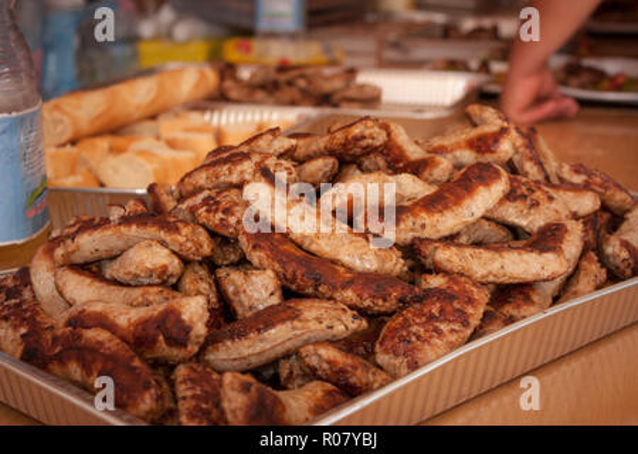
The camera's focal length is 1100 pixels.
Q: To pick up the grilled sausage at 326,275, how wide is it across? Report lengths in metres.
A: 0.025
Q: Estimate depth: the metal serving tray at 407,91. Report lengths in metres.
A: 1.387
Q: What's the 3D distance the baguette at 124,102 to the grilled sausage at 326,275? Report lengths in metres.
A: 0.530
